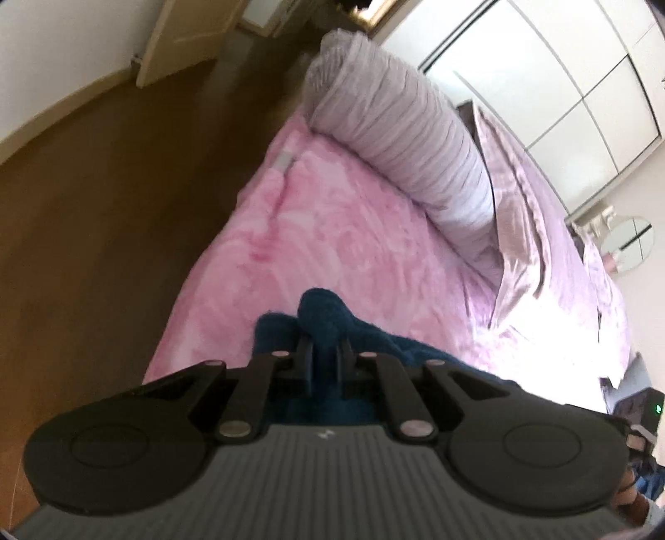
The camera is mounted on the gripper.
Q: Tell me the distance from the camera to the wooden floor located at column 104, row 208. In millimetres, please.
A: It's 635 mm away.
Q: Tell me the distance from the camera to the bed located at column 333, row 233. In millimetres, please.
A: It's 253 mm away.
Q: Tell me the distance from the camera to the surface at column 447, row 232. In millimetres, please.
A: It's 418 mm away.
